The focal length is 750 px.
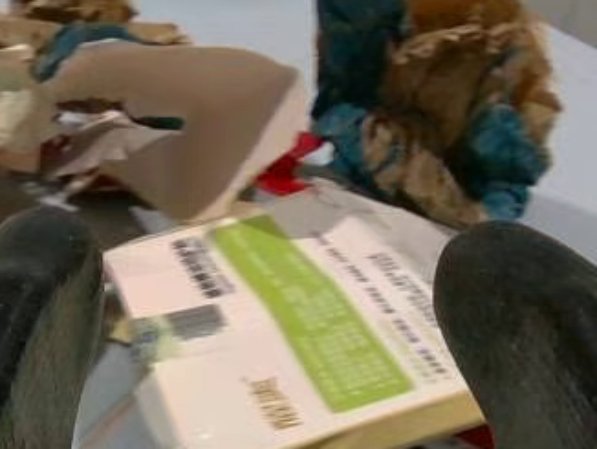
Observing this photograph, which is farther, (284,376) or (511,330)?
(284,376)

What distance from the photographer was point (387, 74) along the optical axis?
11.75 inches

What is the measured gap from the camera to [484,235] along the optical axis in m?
0.101

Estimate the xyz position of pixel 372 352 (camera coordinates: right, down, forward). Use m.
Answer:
(0.017, 0.031, 0.183)

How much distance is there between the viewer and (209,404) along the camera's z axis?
0.165 m

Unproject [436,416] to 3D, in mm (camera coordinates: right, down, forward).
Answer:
(30, 42, 169)

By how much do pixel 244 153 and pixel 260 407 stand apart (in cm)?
10.2

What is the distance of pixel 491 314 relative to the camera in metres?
0.092

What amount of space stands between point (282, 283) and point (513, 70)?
0.131 meters

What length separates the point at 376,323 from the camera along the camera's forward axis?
19.2cm

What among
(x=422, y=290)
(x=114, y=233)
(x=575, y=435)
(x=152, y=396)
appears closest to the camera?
(x=575, y=435)

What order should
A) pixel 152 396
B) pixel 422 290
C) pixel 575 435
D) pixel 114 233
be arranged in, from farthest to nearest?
pixel 114 233 > pixel 422 290 > pixel 152 396 > pixel 575 435

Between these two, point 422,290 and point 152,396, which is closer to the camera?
point 152,396

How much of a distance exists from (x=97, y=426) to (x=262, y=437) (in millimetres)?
51

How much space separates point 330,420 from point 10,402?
11.0 centimetres

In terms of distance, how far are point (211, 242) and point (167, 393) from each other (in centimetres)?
7.0

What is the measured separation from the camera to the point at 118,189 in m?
0.275

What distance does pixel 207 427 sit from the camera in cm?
15.9

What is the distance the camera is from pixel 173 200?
257 millimetres

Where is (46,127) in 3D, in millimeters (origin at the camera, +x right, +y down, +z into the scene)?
(-84, -32, 239)

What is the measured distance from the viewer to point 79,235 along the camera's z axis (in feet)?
0.307

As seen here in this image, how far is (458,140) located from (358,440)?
167 millimetres

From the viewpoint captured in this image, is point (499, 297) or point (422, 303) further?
point (422, 303)
